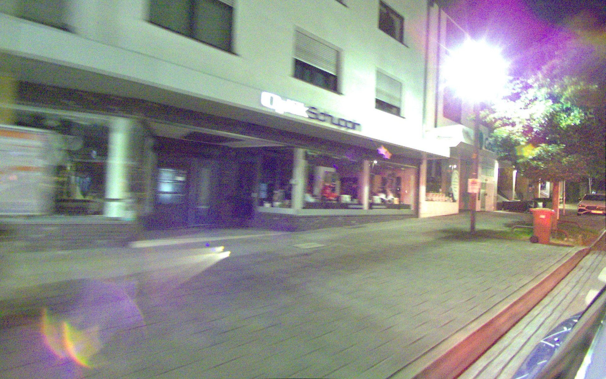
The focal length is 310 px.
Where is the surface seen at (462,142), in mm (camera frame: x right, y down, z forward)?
(6930, -1751, 13307)

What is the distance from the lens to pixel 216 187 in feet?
34.4

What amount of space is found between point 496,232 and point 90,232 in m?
11.1

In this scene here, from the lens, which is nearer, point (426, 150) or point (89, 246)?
point (89, 246)

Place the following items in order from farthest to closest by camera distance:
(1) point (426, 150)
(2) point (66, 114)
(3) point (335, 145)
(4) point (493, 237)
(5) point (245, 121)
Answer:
(1) point (426, 150)
(3) point (335, 145)
(4) point (493, 237)
(5) point (245, 121)
(2) point (66, 114)

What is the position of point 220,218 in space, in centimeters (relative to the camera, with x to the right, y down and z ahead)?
(-261, 104, 1047)

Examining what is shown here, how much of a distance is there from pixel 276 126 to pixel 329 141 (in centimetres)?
225

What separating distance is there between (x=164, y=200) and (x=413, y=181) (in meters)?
10.4

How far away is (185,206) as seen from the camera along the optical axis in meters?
9.65

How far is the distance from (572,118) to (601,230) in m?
5.24

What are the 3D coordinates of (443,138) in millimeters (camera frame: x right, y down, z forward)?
(6311, -1983, 13647)

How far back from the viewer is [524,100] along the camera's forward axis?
10.9 m

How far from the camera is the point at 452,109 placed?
15595mm

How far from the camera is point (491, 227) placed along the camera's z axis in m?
11.1

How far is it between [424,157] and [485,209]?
825 cm

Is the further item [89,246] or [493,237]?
[493,237]

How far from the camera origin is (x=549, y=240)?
8282 mm

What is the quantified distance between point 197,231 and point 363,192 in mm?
6432

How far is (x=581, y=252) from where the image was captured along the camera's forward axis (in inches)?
280

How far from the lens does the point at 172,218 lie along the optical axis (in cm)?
942

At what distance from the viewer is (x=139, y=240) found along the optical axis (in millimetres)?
6558

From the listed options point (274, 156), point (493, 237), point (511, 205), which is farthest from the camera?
point (511, 205)

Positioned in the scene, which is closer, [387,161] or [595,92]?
[595,92]
